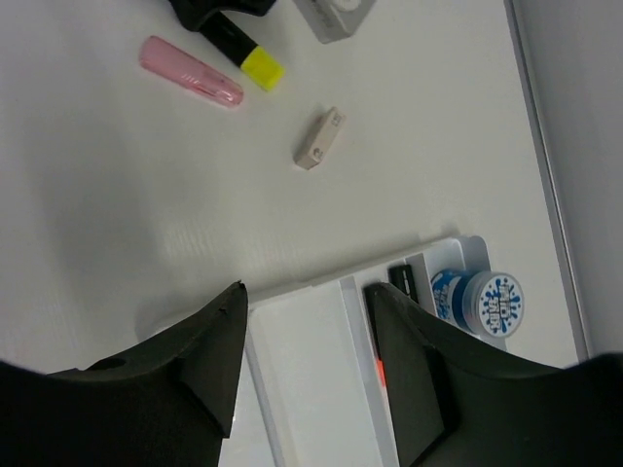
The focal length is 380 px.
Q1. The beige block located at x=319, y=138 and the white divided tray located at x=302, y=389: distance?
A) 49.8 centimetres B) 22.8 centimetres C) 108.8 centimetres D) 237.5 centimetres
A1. B) 22.8 centimetres

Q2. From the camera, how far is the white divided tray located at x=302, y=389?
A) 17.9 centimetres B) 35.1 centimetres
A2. B) 35.1 centimetres

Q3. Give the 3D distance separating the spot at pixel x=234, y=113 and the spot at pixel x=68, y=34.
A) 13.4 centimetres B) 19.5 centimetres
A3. A) 13.4 centimetres

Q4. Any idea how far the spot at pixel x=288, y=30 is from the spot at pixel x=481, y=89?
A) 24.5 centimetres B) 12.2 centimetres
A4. A) 24.5 centimetres

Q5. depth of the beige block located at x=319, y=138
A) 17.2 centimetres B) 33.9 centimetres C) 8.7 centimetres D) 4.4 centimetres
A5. B) 33.9 centimetres

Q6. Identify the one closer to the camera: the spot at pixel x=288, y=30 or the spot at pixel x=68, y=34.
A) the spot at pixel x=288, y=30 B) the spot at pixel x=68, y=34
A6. B) the spot at pixel x=68, y=34

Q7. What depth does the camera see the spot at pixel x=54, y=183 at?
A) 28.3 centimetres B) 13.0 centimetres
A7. A) 28.3 centimetres

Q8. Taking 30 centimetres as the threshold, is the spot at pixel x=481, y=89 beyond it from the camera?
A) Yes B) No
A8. A) Yes

